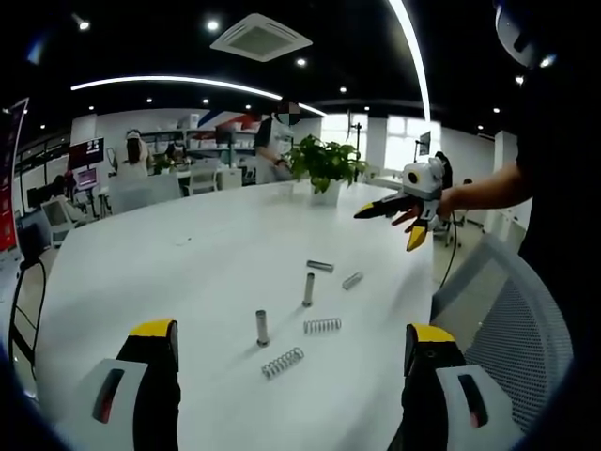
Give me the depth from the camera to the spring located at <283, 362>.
Somewhere near 19.3cm.
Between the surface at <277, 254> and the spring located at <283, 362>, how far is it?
~28.1cm
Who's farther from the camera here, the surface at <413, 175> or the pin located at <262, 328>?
The surface at <413, 175> lies farther out.
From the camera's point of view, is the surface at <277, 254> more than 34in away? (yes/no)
no
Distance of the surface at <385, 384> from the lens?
Somewhere near 16.2cm.
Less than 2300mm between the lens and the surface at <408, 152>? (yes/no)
no
